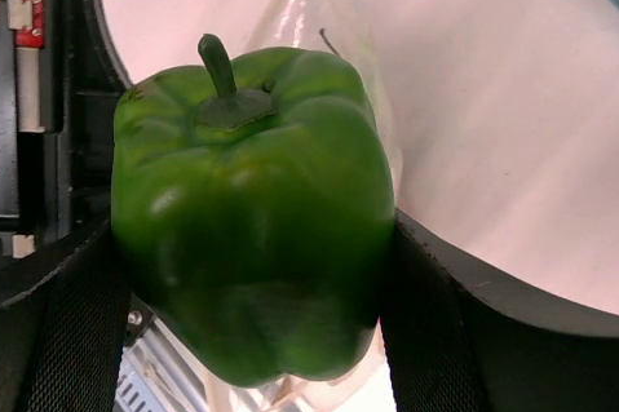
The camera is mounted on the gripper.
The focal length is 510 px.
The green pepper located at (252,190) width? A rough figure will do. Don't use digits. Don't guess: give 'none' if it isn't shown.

Sixty-four millimetres

